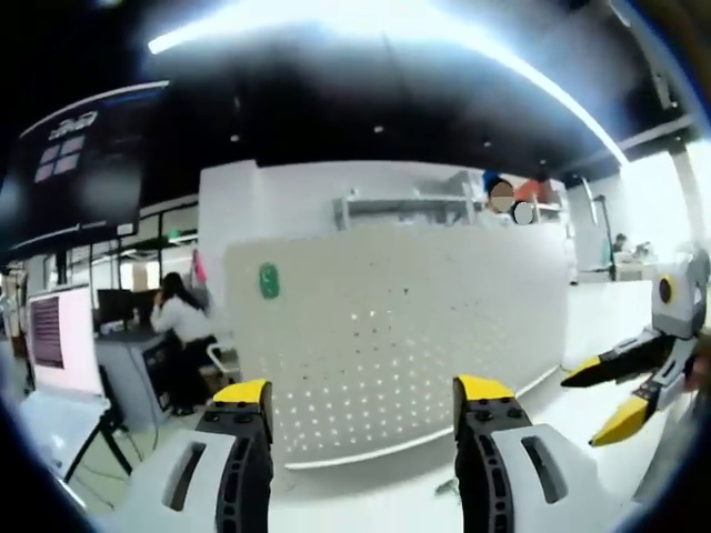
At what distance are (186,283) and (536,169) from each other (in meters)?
5.57

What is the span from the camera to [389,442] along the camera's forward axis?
1.032 feet

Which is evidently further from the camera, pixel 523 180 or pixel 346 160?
pixel 523 180

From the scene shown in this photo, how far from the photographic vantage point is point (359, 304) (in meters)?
0.31

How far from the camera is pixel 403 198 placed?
93.46 inches

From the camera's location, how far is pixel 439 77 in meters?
1.56

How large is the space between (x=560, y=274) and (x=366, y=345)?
500 millimetres

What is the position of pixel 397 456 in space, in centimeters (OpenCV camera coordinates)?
(6.3, 30.8, 29.8)

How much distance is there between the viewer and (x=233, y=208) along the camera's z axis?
235.0 cm

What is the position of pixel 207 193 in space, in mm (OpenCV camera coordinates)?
(-1810, -920, 2276)

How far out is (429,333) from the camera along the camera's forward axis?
0.33 m

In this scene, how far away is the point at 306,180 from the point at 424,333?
2.80 m

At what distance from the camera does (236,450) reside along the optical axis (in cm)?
4.8

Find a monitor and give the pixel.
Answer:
[52,338]

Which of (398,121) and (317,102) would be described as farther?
(398,121)

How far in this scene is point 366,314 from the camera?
12.28 inches

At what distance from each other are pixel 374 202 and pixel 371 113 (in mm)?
978

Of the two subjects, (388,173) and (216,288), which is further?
(388,173)
